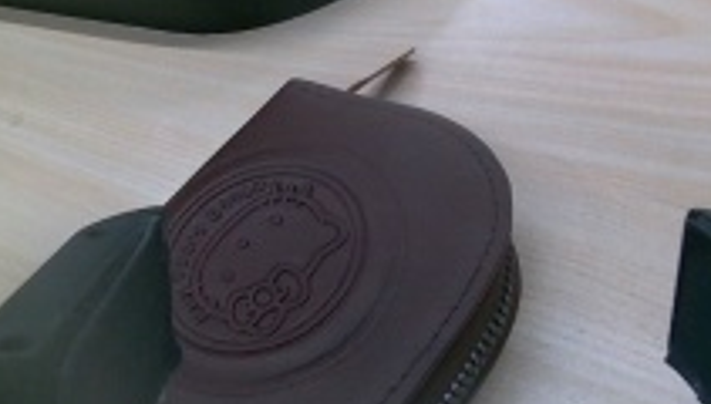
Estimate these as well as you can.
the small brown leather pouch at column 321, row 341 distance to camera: 6 inches
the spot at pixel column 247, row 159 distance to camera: 7 inches
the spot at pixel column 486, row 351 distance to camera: 6 inches
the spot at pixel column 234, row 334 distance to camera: 6 inches
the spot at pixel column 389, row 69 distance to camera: 9 inches
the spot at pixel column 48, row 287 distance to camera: 3 inches
